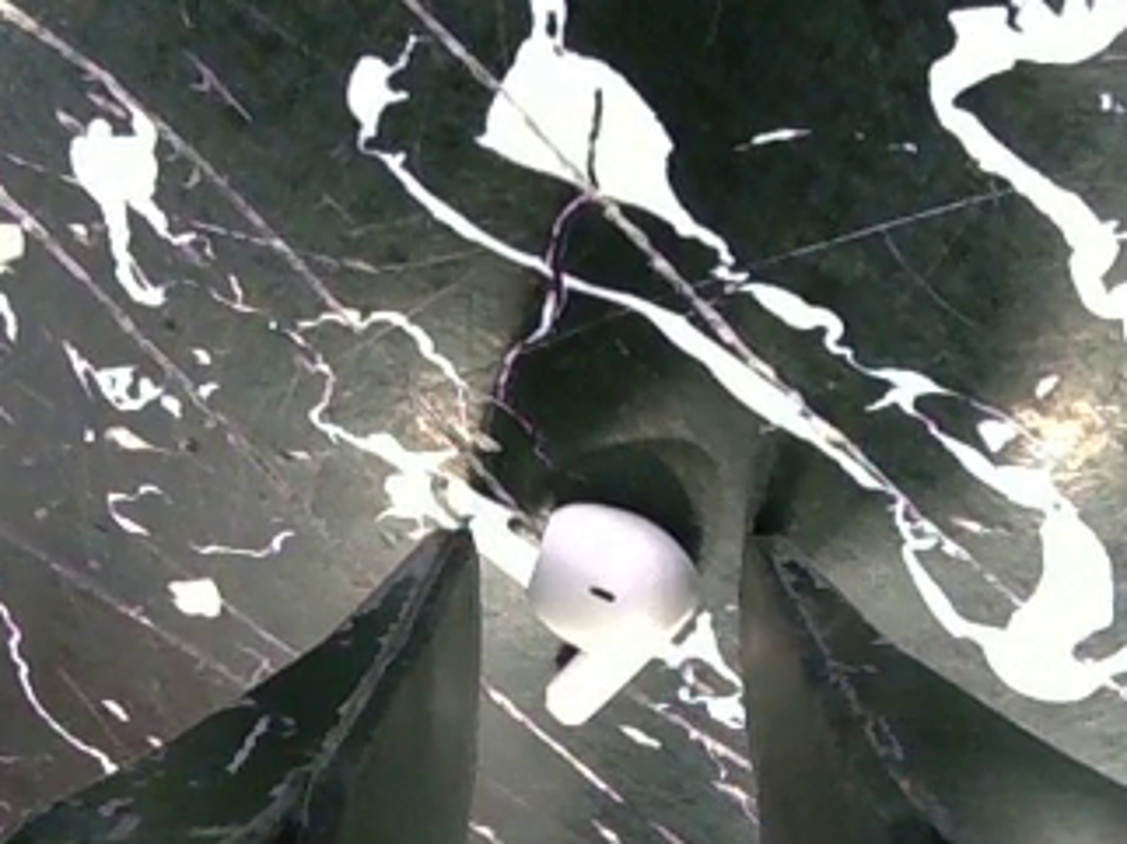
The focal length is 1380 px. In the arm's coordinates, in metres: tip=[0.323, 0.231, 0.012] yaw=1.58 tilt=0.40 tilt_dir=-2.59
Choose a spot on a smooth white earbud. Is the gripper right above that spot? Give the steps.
Smooth white earbud: at (617, 586)
Where the gripper would land: (602, 571)
Error right in the picture: about 0.002 m
Error up in the picture: about 0.000 m
Picture right, in the arm's axes = (cos(yaw), sin(yaw)) = (cos(1.58), sin(1.58)) = (-0.009, 1.000)
Picture up, in the arm's axes = (-sin(yaw), cos(yaw)) = (-1.000, -0.009)
Move = error right * picture right + error up * picture up = 0.002 * (-0.009, 1.000) + 0.000 * (-1.000, -0.009) = (0.000, 0.002) m
New position = tip + move = (0.323, 0.231) + (0.000, 0.002) = (0.323, 0.233) m
Distance to move = sqrt(0.000^2 + 0.002^2) = 0.002 m
Lined up (within 0.02 m)? 0.002 < 0.02, so yes
